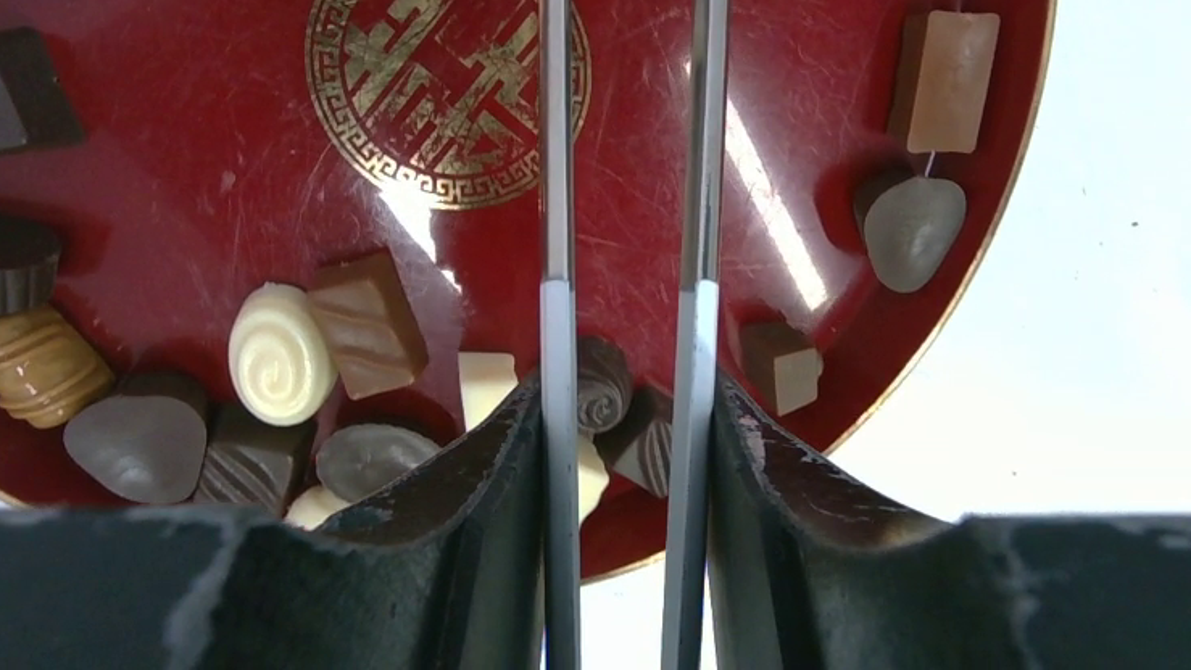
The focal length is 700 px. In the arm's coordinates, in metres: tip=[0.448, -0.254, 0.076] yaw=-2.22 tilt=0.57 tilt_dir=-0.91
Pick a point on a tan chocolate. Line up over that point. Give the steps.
Tan chocolate: at (45, 372)
Spot straight below the gripper: (597, 286)
Gap right in the picture ≈ -0.140 m
Gap up in the picture ≈ -0.009 m
Picture right, in the arm's axes = (cos(yaw), sin(yaw)) = (cos(-2.22), sin(-2.22)) = (-0.605, -0.797)
Picture up, in the arm's axes = (-sin(yaw), cos(yaw)) = (0.797, -0.605)
Move = gap right × picture right + gap up × picture up = -0.140 × (-0.605, -0.797) + (-0.009) × (0.797, -0.605) = (0.078, 0.117) m
Goal = tip + move = (0.448, -0.254) + (0.078, 0.117) = (0.526, -0.137) m
Length of the move = √(0.078² + 0.117²) = 0.141 m
Lined up already (within 0.02 m)? 0.141 ≥ 0.02, so no
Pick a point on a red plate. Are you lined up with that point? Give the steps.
Red plate: at (278, 118)
Spot straight below the gripper: (597, 286)
Gap right in the picture ≈ -0.079 m
Gap up in the picture ≈ 0.049 m
Picture right, in the arm's axes = (cos(yaw), sin(yaw)) = (cos(-2.22), sin(-2.22)) = (-0.605, -0.797)
Picture up, in the arm's axes = (-sin(yaw), cos(yaw)) = (0.797, -0.605)
Move = gap right × picture right + gap up × picture up = -0.079 × (-0.605, -0.797) + 0.049 × (0.797, -0.605) = (0.087, 0.033) m
Goal = tip + move = (0.448, -0.254) + (0.087, 0.033) = (0.535, -0.221) m
Length of the move = √(0.087² + 0.033²) = 0.093 m
Lined up (within 0.02 m)? 0.093 ≥ 0.02, so no
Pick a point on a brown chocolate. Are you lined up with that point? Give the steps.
Brown chocolate: at (358, 300)
Spot straight below the gripper: (597, 286)
Gap right in the picture ≈ -0.063 m
Gap up in the picture ≈ 0.005 m (measured parallel to the ground, though from here the point appears below the landing spot)
Picture right, in the arm's axes = (cos(yaw), sin(yaw)) = (cos(-2.22), sin(-2.22)) = (-0.605, -0.797)
Picture up, in the arm's axes = (-sin(yaw), cos(yaw)) = (0.797, -0.605)
Move = gap right × picture right + gap up × picture up = -0.063 × (-0.605, -0.797) + 0.005 × (0.797, -0.605) = (0.042, 0.047) m
Goal = tip + move = (0.448, -0.254) + (0.042, 0.047) = (0.490, -0.207) m
Length of the move = √(0.042² + 0.047²) = 0.063 m
Lined up (within 0.02 m)? 0.063 ≥ 0.02, so no
